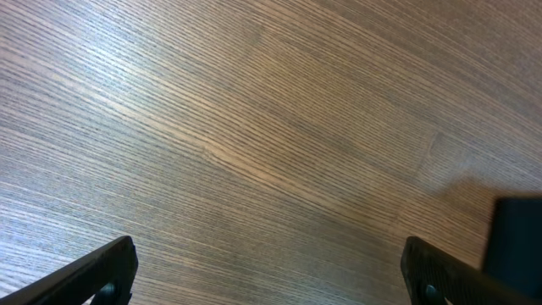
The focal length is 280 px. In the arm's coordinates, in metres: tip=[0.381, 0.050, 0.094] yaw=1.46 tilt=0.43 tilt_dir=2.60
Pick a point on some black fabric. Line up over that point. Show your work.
Black fabric: at (512, 262)
Spot straight below the gripper: (242, 188)
Offset right in the image ≈ 0.255 m
Offset up in the image ≈ -0.077 m
Image right, in the arm's axes = (cos(yaw), sin(yaw)) = (cos(1.46), sin(1.46)) = (0.111, 0.994)
Image up, in the arm's axes = (-sin(yaw), cos(yaw)) = (-0.994, 0.111)
Move = offset right × image right + offset up × image up = 0.255 × (0.111, 0.994) + (-0.077) × (-0.994, 0.111) = (0.105, 0.245) m
Goal = tip + move = (0.381, 0.050) + (0.105, 0.245) = (0.486, 0.295) m
Distance to move = √(0.105² + 0.245²) = 0.267 m
Lined up before the move (within 0.02 m)? 0.267 ≥ 0.02, so no
